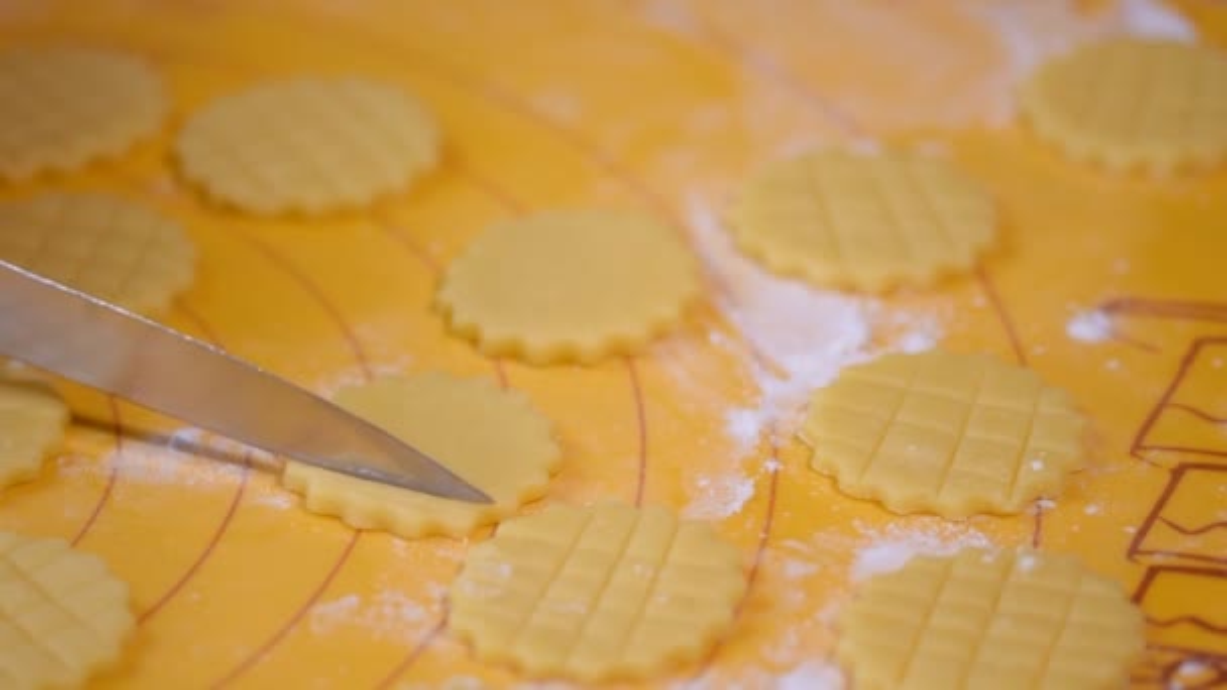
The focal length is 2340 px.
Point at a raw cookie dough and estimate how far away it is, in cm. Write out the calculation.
Position in the image: (598, 592)
Opposite edges: (453, 602), (745, 584)
Apparent size = √((745 - 453)² + (602 - 584)²) = 293 px
True size ≈ 5.4 cm
Distance from the camera = focal length · true size / apparent size = 2340 · 5.4 / 293 = 43.1 cm
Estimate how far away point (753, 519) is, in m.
0.46
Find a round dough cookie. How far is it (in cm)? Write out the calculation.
Position in the image: (447, 436)
Opposite edges: (283, 483), (549, 434)
Apparent size = √((549 - 283)² + (483 - 434)²) = 270 px
True size ≈ 5.4 cm
Distance from the camera = focal length · true size / apparent size = 2340 · 5.4 / 270 = 46.8 cm
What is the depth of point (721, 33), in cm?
62.6
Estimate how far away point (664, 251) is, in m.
0.53
